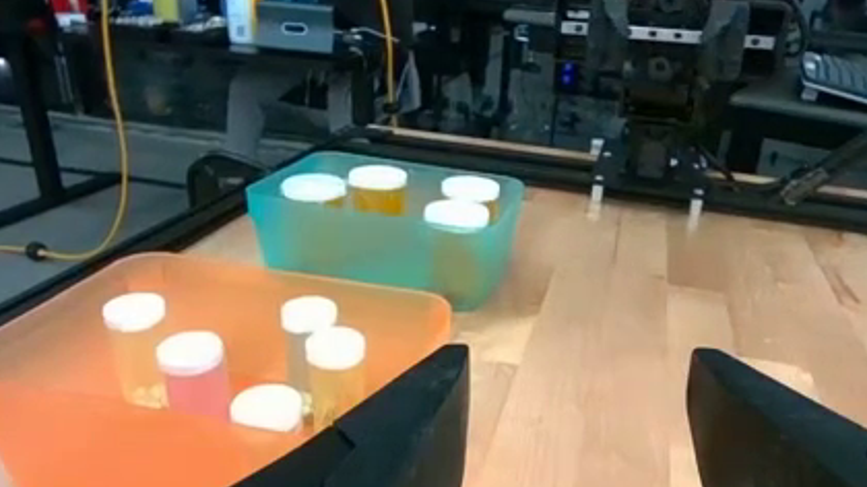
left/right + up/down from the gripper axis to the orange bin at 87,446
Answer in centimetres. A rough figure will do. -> In the gripper's frame, pointing the fingers straight at the orange bin at 87,446 calls for a shift of 18 centimetres to the left and 10 centimetres down.
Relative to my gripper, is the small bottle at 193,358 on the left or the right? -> Left, I think.
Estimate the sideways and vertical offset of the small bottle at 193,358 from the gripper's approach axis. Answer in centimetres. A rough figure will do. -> Move the gripper 16 centimetres to the left and 8 centimetres down.
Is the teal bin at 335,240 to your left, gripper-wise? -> Yes
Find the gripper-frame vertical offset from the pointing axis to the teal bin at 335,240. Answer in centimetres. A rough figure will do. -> The TCP, moving up or down in the gripper's frame to center on the teal bin at 335,240, needs to go 9 centimetres down.
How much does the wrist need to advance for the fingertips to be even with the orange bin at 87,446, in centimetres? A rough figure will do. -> The orange bin at 87,446: 13 centimetres.
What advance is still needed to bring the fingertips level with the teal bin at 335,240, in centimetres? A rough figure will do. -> About 35 centimetres, forward only.
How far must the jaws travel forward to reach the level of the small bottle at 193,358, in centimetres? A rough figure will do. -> That'd be 16 centimetres.
